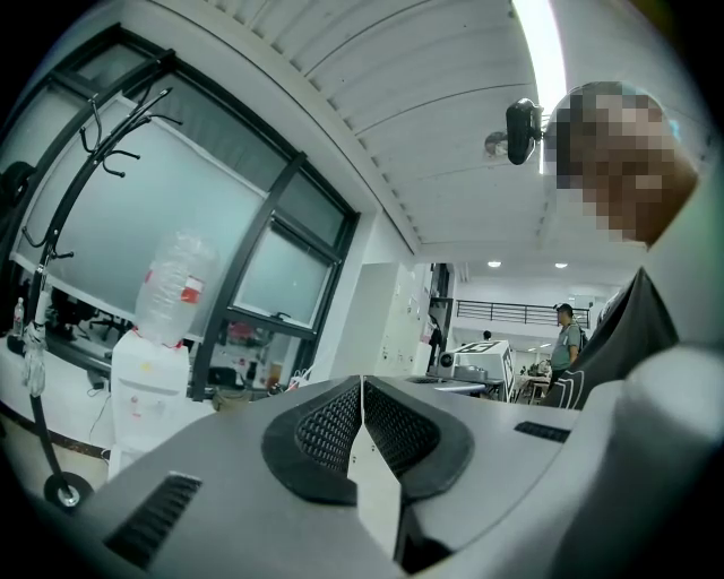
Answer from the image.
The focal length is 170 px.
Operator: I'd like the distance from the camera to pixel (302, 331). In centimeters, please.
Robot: Approx. 149.2 centimeters
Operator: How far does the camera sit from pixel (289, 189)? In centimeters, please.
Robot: Approx. 141.2 centimeters
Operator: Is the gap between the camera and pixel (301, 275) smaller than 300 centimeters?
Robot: Yes
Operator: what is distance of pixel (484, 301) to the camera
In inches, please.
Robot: Approx. 187.8 inches
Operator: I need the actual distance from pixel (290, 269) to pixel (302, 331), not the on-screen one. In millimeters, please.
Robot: Approx. 574 millimeters
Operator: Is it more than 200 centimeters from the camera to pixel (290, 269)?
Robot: No
